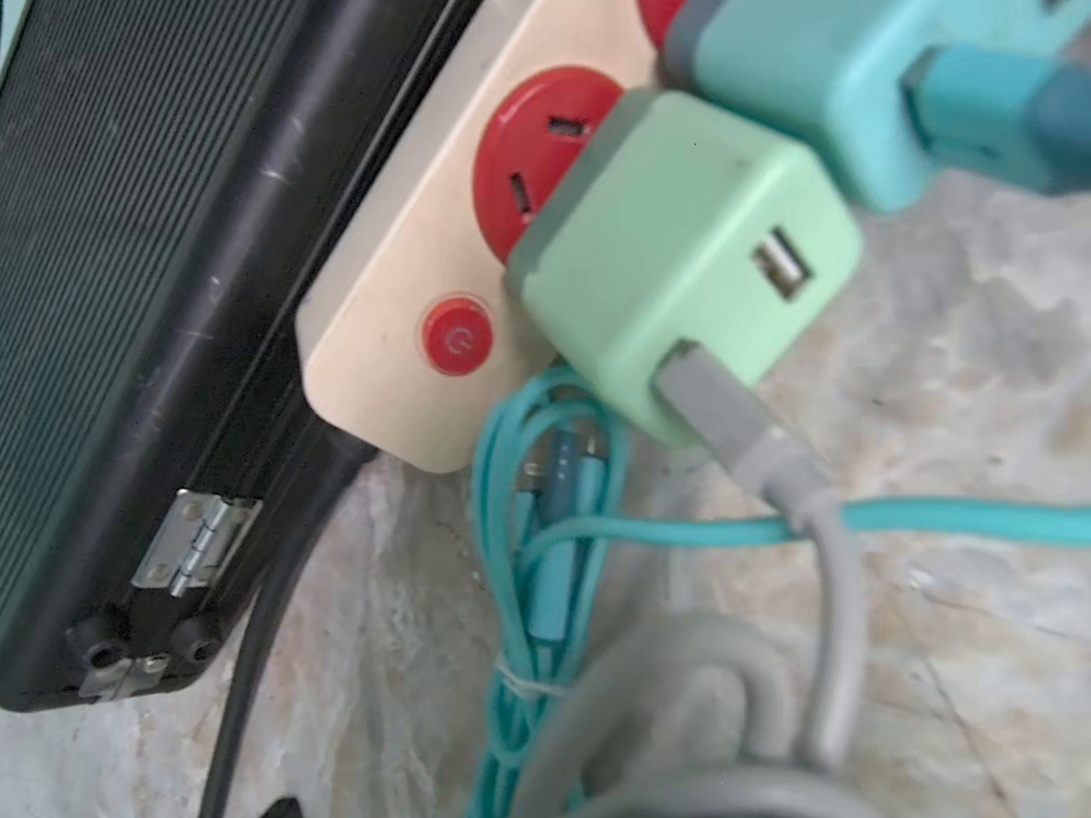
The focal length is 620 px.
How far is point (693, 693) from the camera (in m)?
0.13
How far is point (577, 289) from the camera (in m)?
0.10
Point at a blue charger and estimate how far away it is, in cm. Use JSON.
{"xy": [898, 29], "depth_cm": 7.6}
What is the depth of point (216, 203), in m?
0.14
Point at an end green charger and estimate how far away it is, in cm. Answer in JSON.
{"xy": [686, 255], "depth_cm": 8.6}
